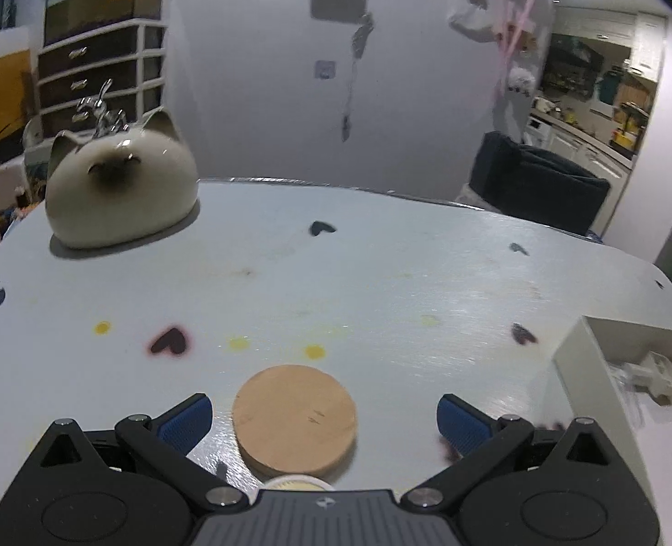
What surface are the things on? They are on a white tabletop with dark marks and yellow spots.
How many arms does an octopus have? Eight arms
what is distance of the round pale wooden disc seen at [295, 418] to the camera Approx. 0.165 meters.
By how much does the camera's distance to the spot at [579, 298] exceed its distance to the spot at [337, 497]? Approx. 0.281 meters.
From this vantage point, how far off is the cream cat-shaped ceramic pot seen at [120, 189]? Approx. 0.261 meters.
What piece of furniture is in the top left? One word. Drawers
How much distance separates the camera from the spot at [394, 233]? Approx. 0.369 meters.
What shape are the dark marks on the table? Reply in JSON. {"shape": "heart"}
